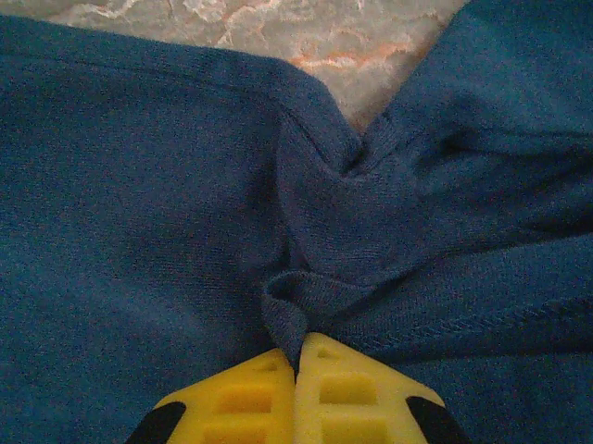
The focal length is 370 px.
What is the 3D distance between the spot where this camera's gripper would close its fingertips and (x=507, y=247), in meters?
0.063

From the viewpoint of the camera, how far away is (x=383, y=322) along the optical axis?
88mm

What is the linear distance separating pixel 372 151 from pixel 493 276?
1.67 inches

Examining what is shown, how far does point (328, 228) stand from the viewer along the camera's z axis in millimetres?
90

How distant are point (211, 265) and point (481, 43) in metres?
0.091

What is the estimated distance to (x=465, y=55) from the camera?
0.093m

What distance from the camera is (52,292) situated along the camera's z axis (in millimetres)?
89

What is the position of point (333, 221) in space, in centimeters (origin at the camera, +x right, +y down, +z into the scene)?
(1.0, 0.0, 9.0)

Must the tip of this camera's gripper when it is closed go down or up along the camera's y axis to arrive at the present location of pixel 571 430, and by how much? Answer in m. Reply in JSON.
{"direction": "down", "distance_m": 0.018}

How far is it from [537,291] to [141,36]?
0.114 meters

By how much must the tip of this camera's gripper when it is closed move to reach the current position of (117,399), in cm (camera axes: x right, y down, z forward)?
(-4.7, 1.2, 0.1)

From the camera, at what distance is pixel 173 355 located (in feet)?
0.298

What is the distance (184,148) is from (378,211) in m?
0.050

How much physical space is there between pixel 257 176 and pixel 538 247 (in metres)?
0.074

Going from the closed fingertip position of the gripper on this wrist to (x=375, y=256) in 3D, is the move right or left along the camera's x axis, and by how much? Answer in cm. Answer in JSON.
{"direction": "right", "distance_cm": 2.0}

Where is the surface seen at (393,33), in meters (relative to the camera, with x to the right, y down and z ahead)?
(0.027, -0.050, 0.096)

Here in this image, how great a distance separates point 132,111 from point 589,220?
0.122 metres

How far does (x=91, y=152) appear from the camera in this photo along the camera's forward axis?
89 millimetres

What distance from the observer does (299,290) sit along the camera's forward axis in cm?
8.8

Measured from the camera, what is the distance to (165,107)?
0.089 meters

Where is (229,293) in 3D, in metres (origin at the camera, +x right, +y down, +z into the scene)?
(-0.016, 0.018, 0.092)

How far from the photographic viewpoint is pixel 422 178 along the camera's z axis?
0.302 ft
